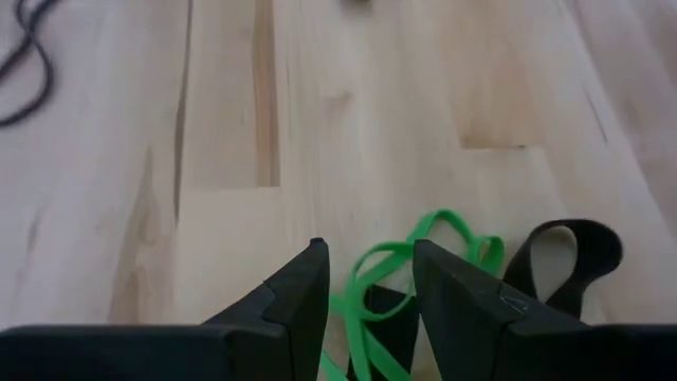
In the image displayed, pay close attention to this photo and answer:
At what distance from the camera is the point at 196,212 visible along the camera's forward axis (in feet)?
0.474

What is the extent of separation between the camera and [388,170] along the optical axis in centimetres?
15.8

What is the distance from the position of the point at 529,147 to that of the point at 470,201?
0.045 m

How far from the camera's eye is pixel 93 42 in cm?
17.2

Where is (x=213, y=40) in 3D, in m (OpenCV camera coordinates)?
(-0.067, -0.080, 0.178)

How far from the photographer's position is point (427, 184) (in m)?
0.157

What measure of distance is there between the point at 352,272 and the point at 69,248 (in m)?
0.114

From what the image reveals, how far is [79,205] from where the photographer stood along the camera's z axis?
14.2 cm

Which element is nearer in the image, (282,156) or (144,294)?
(144,294)

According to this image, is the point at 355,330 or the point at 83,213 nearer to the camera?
the point at 355,330

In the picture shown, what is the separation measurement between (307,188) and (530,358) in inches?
4.45

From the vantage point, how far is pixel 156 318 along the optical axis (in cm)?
12.9

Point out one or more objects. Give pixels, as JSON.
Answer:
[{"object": "wide black band", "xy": [561, 259]}, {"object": "green strand", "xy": [365, 277]}]

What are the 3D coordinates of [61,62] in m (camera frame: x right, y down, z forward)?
(-0.137, -0.064, 0.166)

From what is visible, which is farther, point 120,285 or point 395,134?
point 395,134

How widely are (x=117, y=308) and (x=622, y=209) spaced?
8.74 inches

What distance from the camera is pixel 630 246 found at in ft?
0.502

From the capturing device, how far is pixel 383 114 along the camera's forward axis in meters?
0.169
